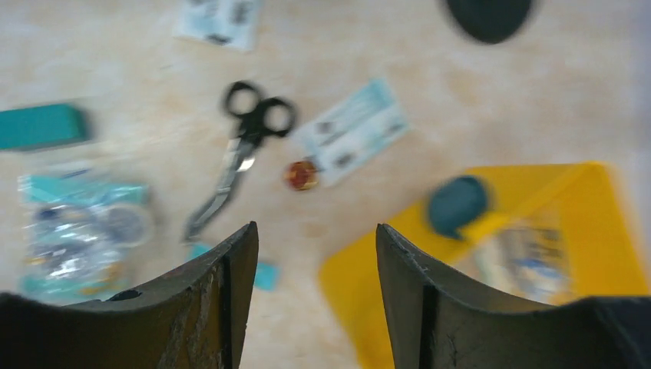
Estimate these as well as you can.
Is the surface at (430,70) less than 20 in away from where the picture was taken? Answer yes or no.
yes
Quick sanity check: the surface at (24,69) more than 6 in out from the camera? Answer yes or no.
yes
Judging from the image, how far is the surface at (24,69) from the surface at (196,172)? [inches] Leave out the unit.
5.5
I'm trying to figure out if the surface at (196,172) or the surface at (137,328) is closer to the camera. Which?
surface at (137,328)
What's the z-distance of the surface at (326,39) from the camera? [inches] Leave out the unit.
11.7
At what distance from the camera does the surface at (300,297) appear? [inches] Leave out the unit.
12.0
